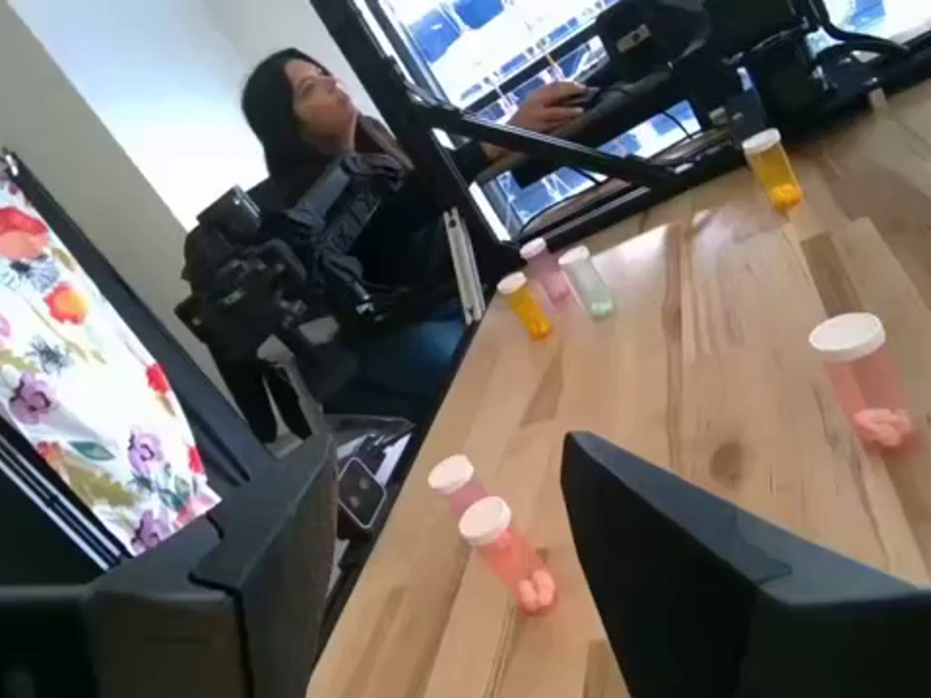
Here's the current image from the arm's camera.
Pointing the TCP at the pink bottle located at (489, 532) means moving it in the image down.
The pink bottle located at (489, 532) lies ahead of the gripper tips, along the gripper axis, by 16.1 centimetres.
The straight-line distance between the gripper tips and the white cap located at (850, 336) is 23.9 centimetres.
The sideways correction needed to align the end effector with the pink bottle located at (489, 532) is 3.2 centimetres right.
